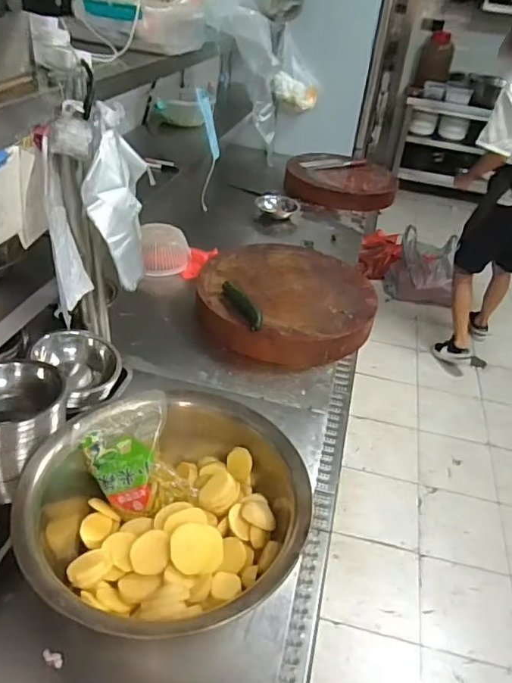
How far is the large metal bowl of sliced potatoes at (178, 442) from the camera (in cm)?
77.4
